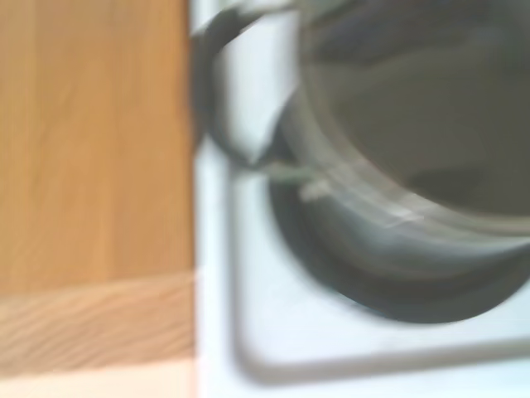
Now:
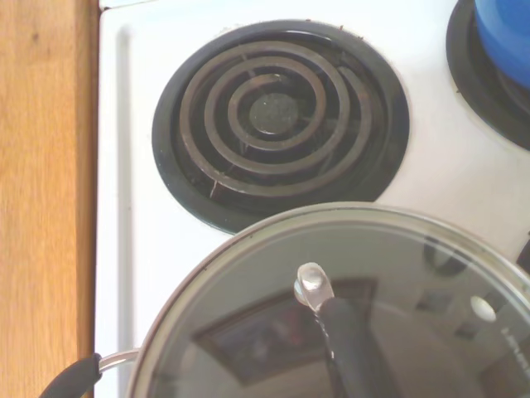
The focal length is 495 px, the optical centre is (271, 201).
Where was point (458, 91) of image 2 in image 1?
out of view
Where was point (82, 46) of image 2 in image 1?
out of view
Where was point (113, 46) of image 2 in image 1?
out of view
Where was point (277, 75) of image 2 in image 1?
out of view
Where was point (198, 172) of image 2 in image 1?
out of view
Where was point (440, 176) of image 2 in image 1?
out of view
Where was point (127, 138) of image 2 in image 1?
out of view
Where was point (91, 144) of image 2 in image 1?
out of view
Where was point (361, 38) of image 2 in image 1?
out of view
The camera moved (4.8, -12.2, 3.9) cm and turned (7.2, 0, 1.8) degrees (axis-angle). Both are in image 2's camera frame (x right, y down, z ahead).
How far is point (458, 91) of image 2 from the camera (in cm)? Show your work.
Same point in image 1: out of view, so can't triangulate
Depth by eye ≈ 36.9 cm
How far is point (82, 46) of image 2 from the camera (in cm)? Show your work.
Same point in image 1: out of view, so can't triangulate
Depth by eye ≈ 40.0 cm
